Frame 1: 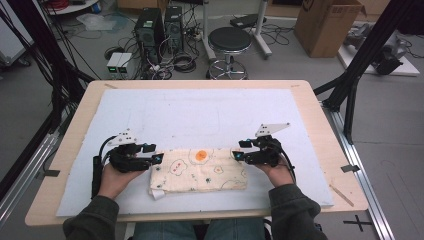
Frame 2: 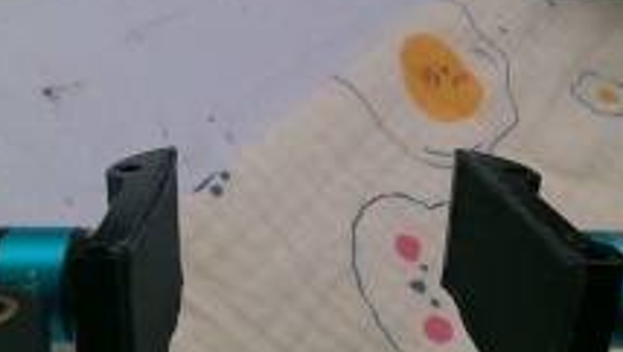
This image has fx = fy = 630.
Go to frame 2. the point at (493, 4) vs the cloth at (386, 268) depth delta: 4 inches.
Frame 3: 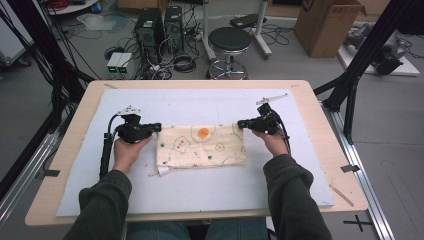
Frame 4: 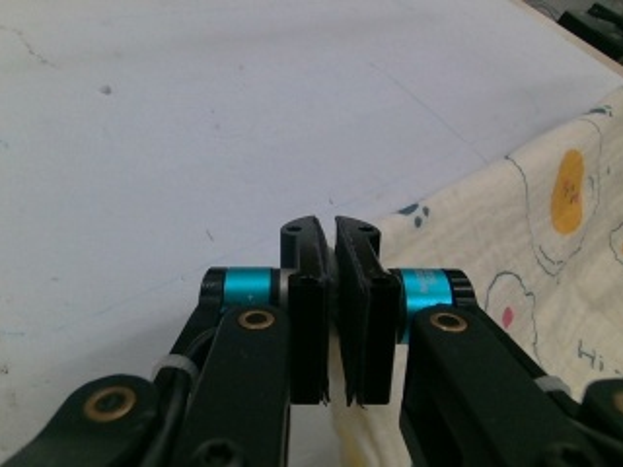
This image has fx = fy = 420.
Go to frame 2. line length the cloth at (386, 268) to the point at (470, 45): 5 inches.
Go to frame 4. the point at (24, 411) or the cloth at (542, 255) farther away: The cloth at (542, 255).
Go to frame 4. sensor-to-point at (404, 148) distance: 10 inches.
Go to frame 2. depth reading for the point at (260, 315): 7 inches.
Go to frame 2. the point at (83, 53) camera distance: 8 inches.
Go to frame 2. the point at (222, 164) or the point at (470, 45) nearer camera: The point at (222, 164).
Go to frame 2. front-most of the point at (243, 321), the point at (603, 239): The point at (603, 239).
